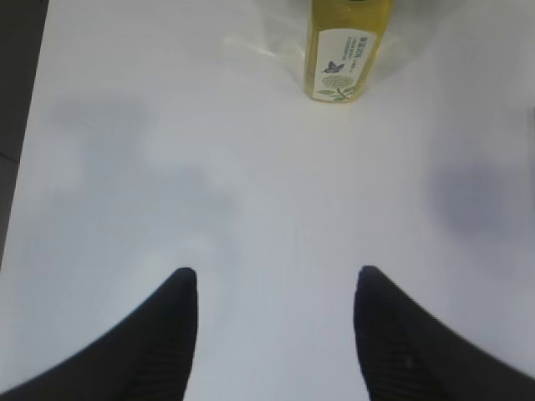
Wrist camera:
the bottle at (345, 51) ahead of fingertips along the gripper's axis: 25.1 centimeters
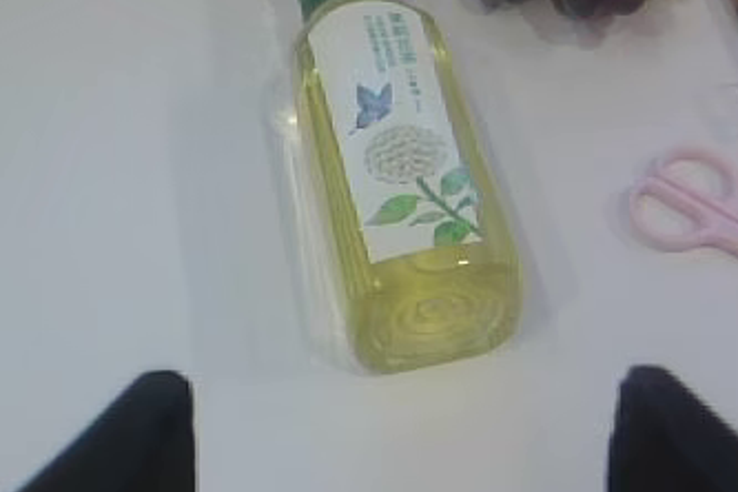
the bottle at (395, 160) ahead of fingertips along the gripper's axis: 24.1 centimeters
